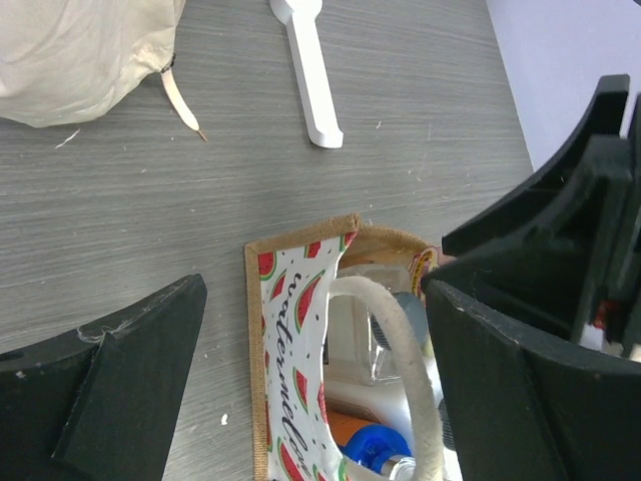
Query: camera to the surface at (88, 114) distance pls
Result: 268 mm
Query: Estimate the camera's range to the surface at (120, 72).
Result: 272 mm
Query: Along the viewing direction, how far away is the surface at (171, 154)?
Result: 362 mm
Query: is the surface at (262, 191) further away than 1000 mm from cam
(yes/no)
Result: no
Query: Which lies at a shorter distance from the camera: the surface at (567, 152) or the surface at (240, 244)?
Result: the surface at (567, 152)
